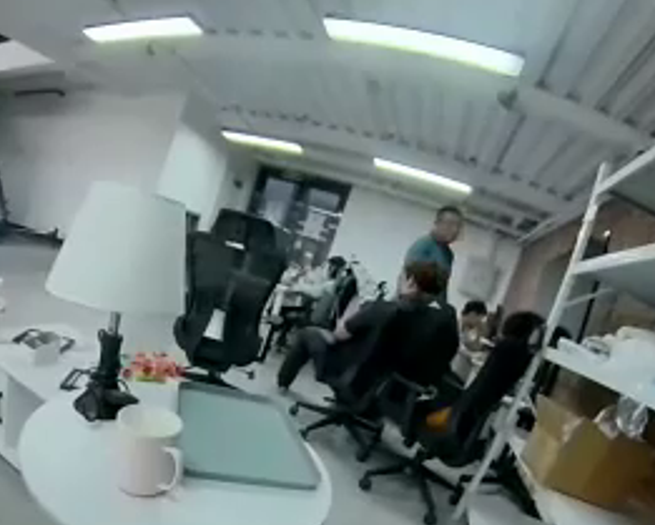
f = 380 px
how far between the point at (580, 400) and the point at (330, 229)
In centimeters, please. 398.7
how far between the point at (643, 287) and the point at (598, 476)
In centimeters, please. 85.6
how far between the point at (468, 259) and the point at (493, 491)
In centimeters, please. 380.4
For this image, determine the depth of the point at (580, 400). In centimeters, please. 214.8
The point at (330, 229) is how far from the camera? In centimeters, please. 555.3
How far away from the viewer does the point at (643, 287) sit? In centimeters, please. 138.4
